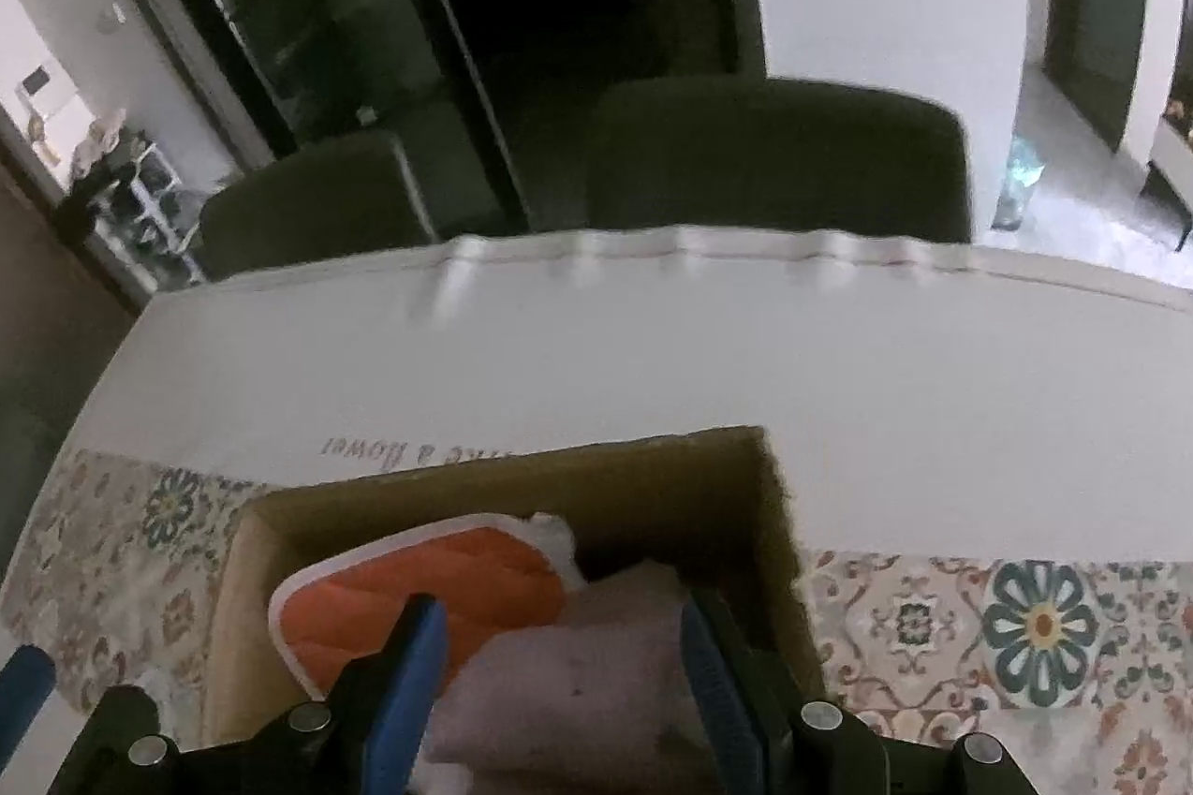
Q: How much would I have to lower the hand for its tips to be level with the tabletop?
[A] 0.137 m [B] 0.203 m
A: B
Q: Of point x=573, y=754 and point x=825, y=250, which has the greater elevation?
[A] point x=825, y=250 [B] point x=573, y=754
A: B
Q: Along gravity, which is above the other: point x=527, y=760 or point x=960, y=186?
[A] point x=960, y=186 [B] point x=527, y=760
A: B
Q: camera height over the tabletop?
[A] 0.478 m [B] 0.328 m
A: B
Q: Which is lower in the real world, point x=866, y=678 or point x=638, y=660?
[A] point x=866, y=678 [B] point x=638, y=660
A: A
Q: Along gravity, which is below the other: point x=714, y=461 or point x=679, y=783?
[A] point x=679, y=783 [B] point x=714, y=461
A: A
